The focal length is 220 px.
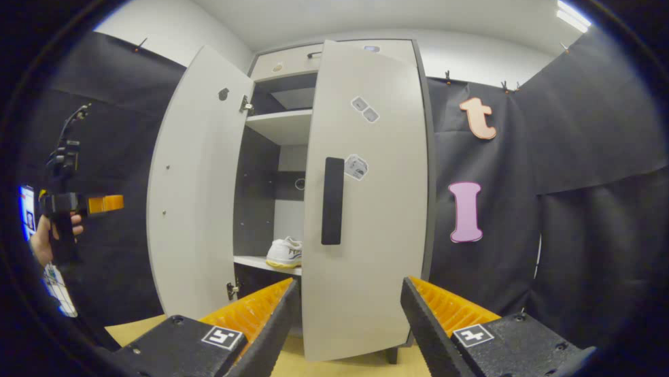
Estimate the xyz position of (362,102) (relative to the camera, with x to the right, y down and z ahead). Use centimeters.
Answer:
(5.3, -19.7, 40.3)

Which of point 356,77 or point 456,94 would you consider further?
point 456,94

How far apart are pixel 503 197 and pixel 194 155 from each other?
119.8cm

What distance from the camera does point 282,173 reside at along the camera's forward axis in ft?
2.674

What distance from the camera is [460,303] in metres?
0.088

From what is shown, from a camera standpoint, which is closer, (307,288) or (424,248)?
(307,288)

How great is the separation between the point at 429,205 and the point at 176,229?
53.1cm

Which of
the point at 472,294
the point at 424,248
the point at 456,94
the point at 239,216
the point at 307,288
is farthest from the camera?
the point at 456,94

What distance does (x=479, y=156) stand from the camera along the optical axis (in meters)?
0.898

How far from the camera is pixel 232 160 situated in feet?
1.791

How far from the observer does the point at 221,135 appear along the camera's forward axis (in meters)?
0.494

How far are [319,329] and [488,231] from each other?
2.921 feet

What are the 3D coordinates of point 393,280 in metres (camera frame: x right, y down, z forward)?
(0.115, 0.207, 0.383)

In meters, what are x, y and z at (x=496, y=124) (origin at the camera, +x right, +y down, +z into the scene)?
(0.878, -0.414, 0.893)

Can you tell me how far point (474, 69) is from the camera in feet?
3.373

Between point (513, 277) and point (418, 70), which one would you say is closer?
point (418, 70)

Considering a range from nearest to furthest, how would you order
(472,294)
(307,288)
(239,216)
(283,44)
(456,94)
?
1. (307,288)
2. (239,216)
3. (472,294)
4. (456,94)
5. (283,44)

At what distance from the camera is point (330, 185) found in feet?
1.153

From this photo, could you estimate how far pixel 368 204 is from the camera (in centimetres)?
38.6

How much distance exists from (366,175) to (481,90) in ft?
3.980

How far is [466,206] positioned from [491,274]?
40.6 centimetres

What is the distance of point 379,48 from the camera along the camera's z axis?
50.6 centimetres

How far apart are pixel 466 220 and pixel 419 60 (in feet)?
2.575
